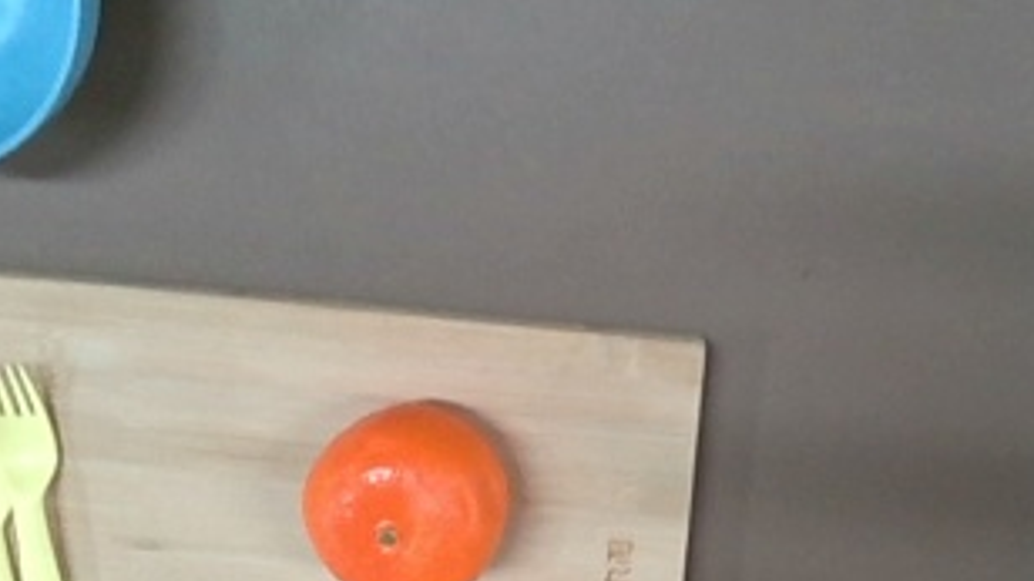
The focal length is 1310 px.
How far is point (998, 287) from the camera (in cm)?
50.7
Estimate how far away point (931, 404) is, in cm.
52.2
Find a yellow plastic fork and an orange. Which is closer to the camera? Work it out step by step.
Yellow plastic fork: pixel (18, 411), depth: about 52.0 cm
Orange: pixel (407, 498), depth: about 47.0 cm
Depths: 47.0 < 52.0
Closer: orange
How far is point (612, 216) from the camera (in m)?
0.504
